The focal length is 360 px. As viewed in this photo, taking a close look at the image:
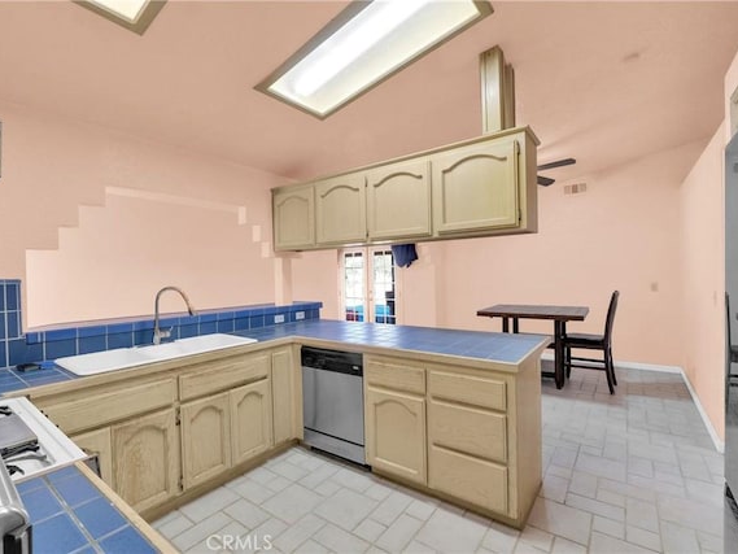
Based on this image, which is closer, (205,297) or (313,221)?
(313,221)

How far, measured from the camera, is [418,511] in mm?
1876

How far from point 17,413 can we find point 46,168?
61.8 inches

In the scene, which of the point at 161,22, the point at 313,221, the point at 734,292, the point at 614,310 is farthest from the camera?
the point at 614,310

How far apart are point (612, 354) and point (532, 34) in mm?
4075

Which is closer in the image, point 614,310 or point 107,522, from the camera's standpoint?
point 107,522

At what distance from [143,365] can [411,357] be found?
136 centimetres

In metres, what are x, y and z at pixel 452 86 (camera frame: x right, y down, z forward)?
(0.55, -1.26, 2.36)

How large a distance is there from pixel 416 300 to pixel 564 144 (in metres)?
2.98

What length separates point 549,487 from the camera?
2.08 m

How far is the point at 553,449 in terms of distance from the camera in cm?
252

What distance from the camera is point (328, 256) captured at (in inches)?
213

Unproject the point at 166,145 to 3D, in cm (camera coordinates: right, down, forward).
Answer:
(-146, -94, 256)

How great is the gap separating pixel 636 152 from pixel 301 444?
4.60 metres

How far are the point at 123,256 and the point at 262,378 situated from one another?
8.46ft

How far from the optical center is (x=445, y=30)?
6.43 ft

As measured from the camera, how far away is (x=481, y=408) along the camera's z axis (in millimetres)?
1731

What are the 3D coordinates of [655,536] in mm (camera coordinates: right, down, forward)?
(1353, 1224, 1682)

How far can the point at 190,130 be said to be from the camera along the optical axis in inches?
96.0

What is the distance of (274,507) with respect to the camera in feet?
6.27

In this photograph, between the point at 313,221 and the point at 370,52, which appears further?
the point at 313,221

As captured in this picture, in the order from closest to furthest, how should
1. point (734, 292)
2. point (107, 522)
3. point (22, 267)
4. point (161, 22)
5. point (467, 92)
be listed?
point (107, 522) < point (734, 292) < point (161, 22) < point (22, 267) < point (467, 92)

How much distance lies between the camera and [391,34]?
2.06 meters
